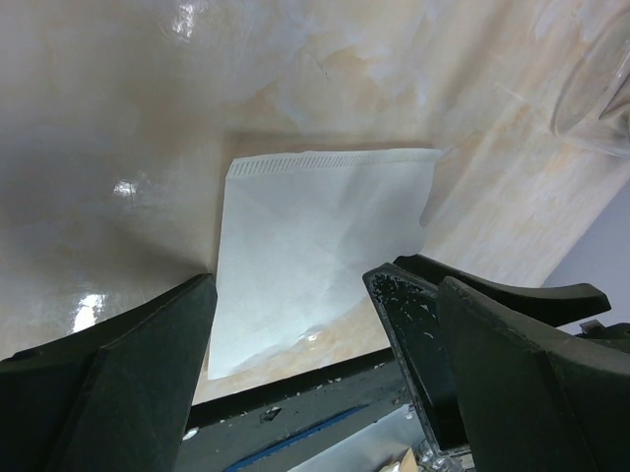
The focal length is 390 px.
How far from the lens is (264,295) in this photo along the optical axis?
0.18 metres

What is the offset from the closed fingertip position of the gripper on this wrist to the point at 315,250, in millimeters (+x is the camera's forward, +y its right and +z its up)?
(34, -3, 13)

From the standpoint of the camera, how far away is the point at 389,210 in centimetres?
20.3

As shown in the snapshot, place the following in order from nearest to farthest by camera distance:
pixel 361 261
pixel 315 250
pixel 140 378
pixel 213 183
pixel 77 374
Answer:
pixel 77 374 → pixel 140 378 → pixel 213 183 → pixel 315 250 → pixel 361 261

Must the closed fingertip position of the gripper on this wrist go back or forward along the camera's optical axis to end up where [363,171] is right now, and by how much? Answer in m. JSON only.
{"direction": "forward", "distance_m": 0.020}

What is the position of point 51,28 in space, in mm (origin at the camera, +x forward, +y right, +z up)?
(78, -55, 43)

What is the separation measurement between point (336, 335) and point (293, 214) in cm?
12.6

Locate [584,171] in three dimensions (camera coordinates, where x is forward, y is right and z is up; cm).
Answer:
(40.8, 28.3, 7.0)

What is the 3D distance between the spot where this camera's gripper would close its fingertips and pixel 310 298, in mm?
59

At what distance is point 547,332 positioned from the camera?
0.09m

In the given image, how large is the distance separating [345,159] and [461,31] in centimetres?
7.1

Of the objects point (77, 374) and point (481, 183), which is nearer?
point (77, 374)

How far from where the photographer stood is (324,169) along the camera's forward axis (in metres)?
0.15

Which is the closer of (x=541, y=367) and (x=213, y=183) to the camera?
(x=541, y=367)

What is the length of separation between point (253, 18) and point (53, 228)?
0.08 metres

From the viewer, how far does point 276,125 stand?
0.417ft

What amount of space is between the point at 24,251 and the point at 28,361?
47 mm

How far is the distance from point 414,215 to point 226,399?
0.504 ft

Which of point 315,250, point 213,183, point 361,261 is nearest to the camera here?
point 213,183

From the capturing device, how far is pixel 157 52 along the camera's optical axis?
0.09 m

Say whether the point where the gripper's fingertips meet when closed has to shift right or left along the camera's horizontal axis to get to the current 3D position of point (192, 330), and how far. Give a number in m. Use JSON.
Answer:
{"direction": "left", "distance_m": 0.043}

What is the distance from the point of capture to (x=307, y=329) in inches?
8.90

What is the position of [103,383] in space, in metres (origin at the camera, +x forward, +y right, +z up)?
(0.077, -0.044, -0.030)

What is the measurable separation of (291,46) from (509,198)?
0.25 m

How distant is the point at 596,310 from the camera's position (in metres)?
0.20

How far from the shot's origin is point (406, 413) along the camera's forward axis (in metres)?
0.55

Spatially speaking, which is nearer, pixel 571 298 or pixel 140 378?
pixel 140 378
